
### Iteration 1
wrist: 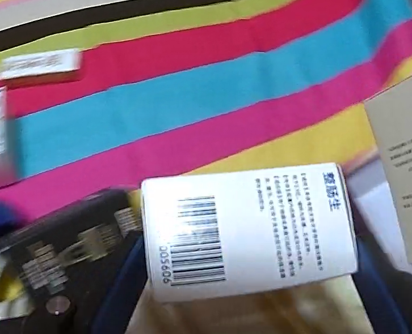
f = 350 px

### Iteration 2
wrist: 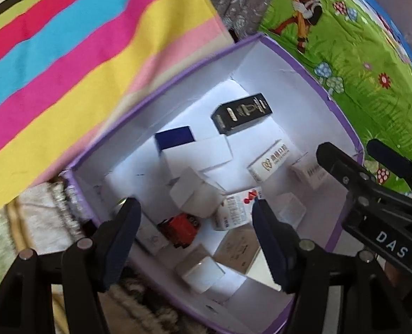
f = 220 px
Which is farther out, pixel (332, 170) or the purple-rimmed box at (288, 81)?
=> The purple-rimmed box at (288, 81).
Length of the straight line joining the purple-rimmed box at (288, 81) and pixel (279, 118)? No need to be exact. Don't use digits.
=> Eight centimetres.
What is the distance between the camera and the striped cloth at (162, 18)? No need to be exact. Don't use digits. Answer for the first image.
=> Thirty-seven centimetres.
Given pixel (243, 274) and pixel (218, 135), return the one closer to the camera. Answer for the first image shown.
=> Pixel (243, 274).
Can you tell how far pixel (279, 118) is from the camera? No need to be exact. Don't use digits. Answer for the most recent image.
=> Thirty-five centimetres.
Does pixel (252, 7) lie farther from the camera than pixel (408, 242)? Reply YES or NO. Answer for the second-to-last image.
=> YES.
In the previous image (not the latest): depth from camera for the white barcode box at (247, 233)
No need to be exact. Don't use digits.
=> Ten centimetres.
